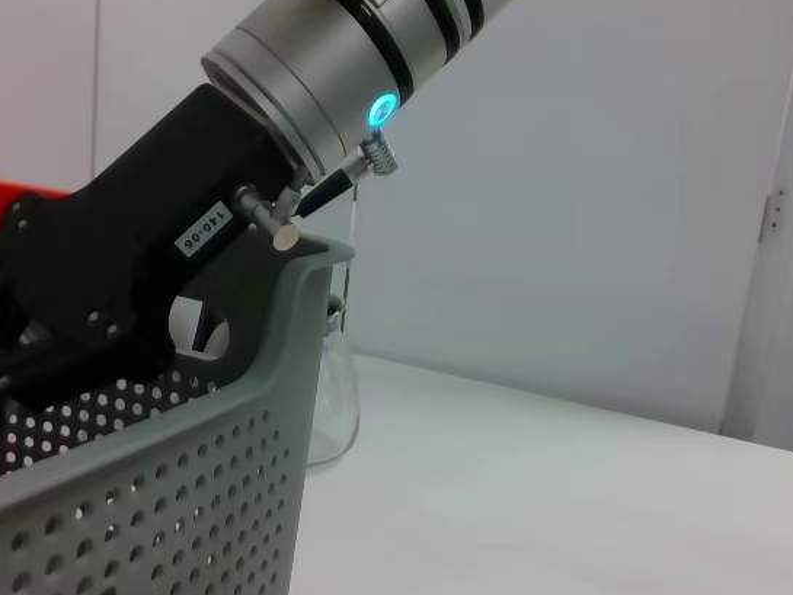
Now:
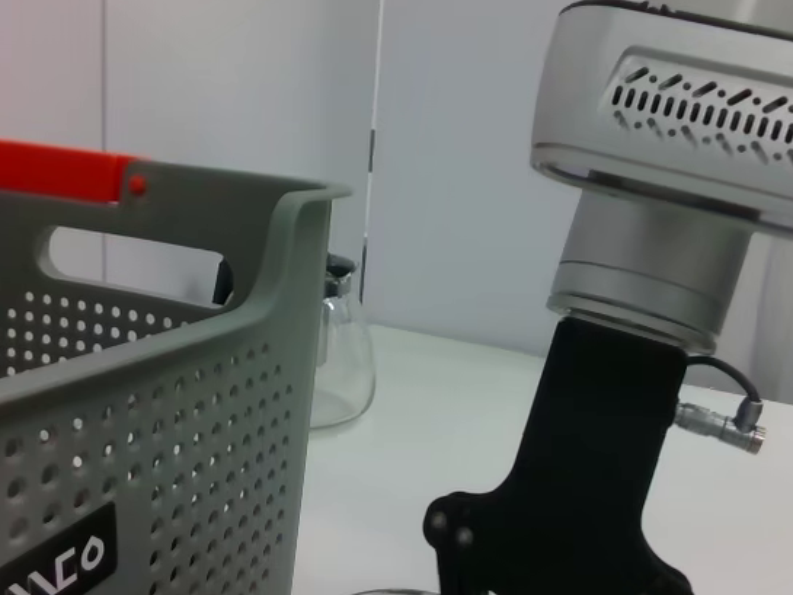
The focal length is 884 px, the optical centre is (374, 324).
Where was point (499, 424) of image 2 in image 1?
[483, 463]
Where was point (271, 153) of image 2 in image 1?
hidden
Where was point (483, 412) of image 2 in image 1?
[467, 450]
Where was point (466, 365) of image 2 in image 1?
[448, 399]
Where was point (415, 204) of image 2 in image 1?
[400, 235]
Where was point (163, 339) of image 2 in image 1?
[168, 421]
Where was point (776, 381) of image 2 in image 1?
[751, 422]
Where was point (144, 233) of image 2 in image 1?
hidden
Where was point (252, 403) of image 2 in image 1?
[251, 471]
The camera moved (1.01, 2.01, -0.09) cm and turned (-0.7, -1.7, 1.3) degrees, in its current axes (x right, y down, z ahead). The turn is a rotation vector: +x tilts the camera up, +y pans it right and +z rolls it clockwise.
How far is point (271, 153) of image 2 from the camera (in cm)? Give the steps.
Match in image 1: hidden, so can't triangulate
Estimated depth ≈ 75.4 cm
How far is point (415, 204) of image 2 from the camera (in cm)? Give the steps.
Match in image 1: (400, 235)
Lens distortion: small
With the camera's turn undone = (400, 235) rotated by (0.7, 1.7, -1.3) degrees = (424, 223)
Parallax in y = 223 − 204 = 19 px
Pixels from centre = 223 − 324 = -101 px
Depth = (focal length × move down − pixels from centre × move ahead) ÷ parallax = (884 × 2.01 − (-101) × (-0.09)) ÷ 19 = (1776.84 − 9.09) ÷ 19 = 1767.75 ÷ 19 = 93.0 cm
